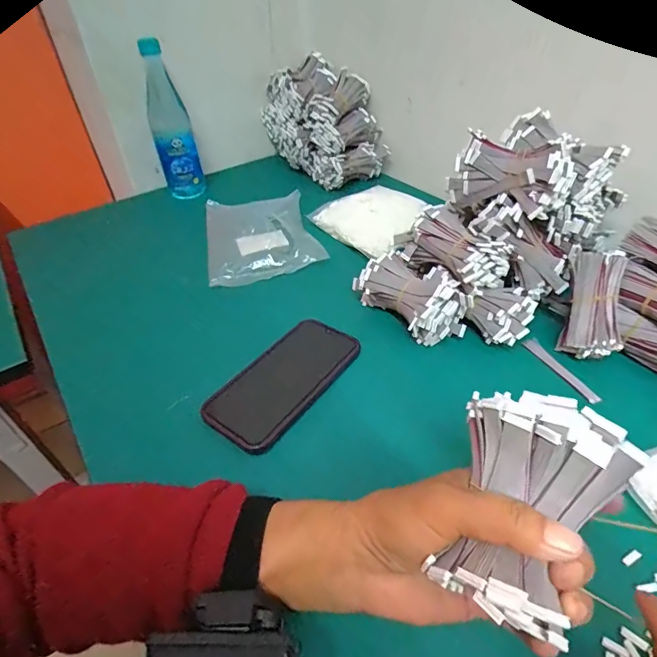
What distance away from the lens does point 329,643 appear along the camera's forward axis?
0.854 ft

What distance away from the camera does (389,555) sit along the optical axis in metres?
0.20

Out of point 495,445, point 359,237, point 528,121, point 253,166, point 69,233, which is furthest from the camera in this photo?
point 253,166

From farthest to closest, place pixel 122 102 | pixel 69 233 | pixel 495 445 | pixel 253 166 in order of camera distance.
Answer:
pixel 253 166
pixel 122 102
pixel 69 233
pixel 495 445

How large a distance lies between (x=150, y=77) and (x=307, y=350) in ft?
1.61

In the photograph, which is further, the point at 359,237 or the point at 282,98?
the point at 282,98

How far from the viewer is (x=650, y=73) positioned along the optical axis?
68.8cm

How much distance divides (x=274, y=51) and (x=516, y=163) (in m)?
0.60

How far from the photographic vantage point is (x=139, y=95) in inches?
29.38

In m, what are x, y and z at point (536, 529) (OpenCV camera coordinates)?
(0.089, 0.086, 0.182)

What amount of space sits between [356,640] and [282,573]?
87mm

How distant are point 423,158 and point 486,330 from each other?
406mm

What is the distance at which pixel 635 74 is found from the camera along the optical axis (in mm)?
694

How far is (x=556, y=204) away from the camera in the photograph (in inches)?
15.71

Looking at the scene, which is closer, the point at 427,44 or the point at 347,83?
the point at 427,44

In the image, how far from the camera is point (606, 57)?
691 mm

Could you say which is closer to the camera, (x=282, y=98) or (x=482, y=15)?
(x=482, y=15)

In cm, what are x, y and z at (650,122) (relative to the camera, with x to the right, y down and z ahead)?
(54.9, -35.0, 72.2)

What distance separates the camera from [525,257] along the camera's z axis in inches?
16.73

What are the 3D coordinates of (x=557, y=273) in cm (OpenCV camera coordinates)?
(23.2, -5.6, 43.1)

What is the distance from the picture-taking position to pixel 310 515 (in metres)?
0.23

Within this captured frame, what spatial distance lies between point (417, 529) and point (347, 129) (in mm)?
689

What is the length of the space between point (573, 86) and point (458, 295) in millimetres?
566
